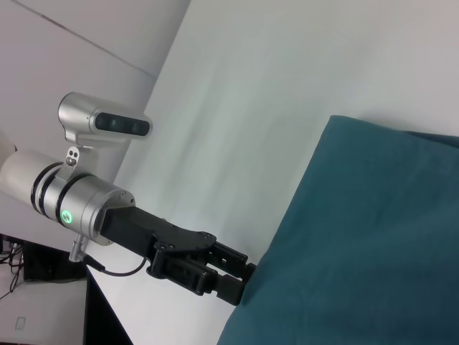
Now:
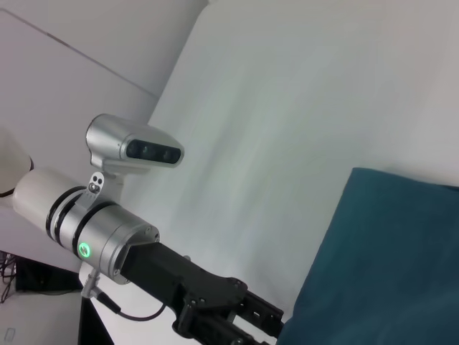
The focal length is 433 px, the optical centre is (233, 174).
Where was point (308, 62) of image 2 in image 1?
[302, 30]
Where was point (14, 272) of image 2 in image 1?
[22, 261]
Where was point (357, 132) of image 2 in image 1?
[351, 94]
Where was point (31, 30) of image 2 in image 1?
[26, 14]
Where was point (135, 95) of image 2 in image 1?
[133, 77]
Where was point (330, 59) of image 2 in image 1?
[325, 24]
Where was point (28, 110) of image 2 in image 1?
[26, 94]
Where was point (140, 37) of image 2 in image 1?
[136, 17]
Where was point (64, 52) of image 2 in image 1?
[60, 35]
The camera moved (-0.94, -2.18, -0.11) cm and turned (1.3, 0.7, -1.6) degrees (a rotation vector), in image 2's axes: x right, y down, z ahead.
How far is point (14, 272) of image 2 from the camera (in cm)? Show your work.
Match in image 1: (22, 261)
Lens distortion: small
Without the rotation = (22, 261) rotated by (-1.3, -0.7, 1.6) degrees = (12, 266)
Disparity in y = 266 − 272 = -6 px, too small to triangulate
Depth by eye ≈ 173.9 cm
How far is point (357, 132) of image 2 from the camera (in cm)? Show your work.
Match in image 1: (351, 94)
Lens distortion: small
Without the rotation = (351, 94) rotated by (-1.3, -0.7, 1.6) degrees = (347, 108)
Disparity in y = 108 − 132 = -24 px
Pixels from centre = 108 − 174 = -66 px
Depth = (focal length × move down − pixels from centre × move ahead) / disparity = (433 × (-2.18) − (-66) × (-0.11)) / (-24) = (-943.94 − 7.26) / (-24) = -951.2 / (-24) = 39.6 cm
